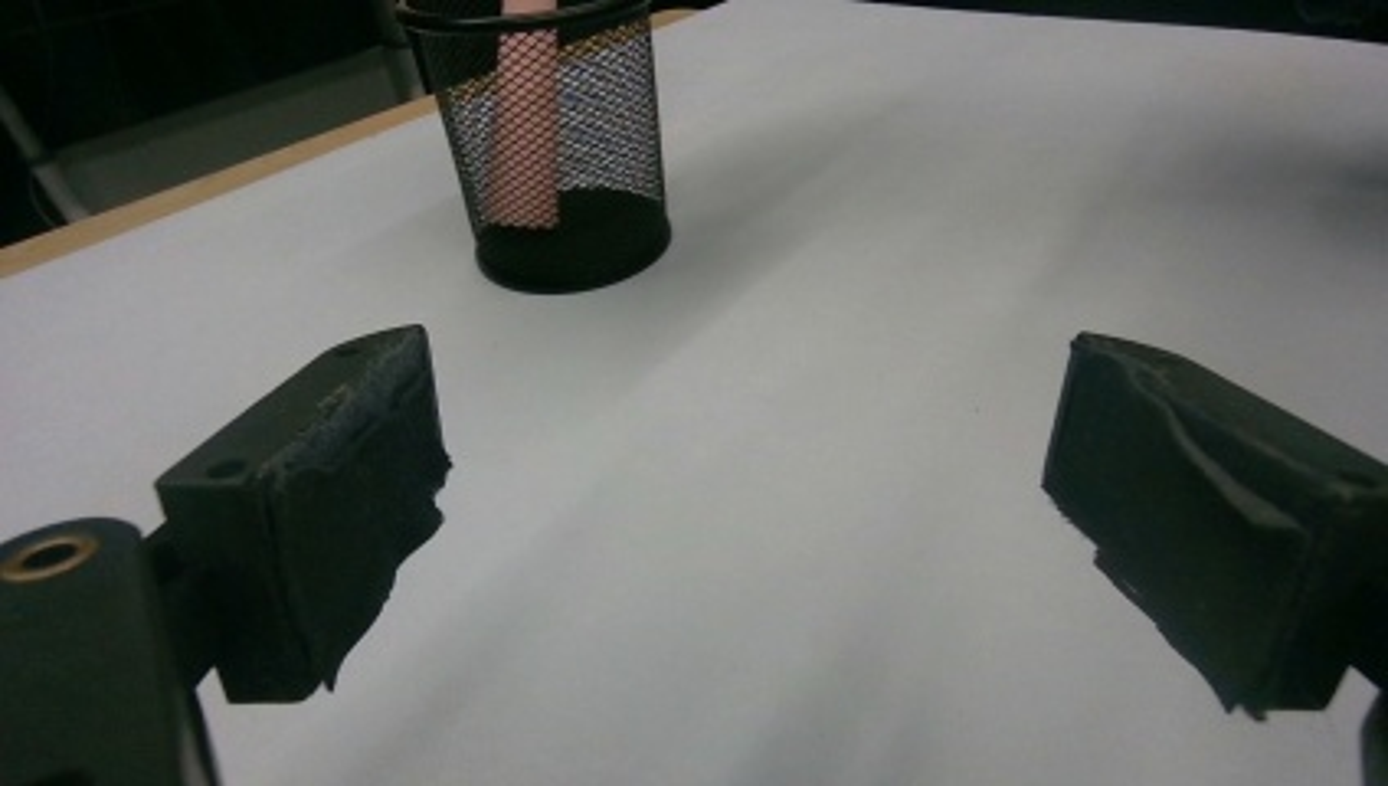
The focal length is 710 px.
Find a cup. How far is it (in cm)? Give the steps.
Location: (564, 168)
Endpoints: (452, 149), (658, 131)
Apparent span = √((658 − 452)² + (149 − 131)²) = 207 px
Actual span ≈ 7.4 cm
Depth = focal length × actual span ÷ apparent span = 710 × 7.4 ÷ 207 = 25.4 cm
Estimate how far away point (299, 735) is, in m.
0.150
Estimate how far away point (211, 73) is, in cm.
147.0
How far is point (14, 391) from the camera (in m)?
0.252
